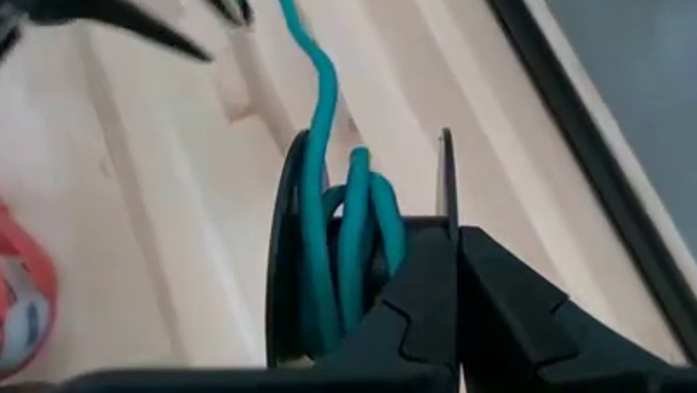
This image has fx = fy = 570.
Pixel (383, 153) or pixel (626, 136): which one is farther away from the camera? pixel (626, 136)
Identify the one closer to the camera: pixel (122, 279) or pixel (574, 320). pixel (574, 320)
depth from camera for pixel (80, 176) 0.425 m
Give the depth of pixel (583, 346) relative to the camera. 0.062 m
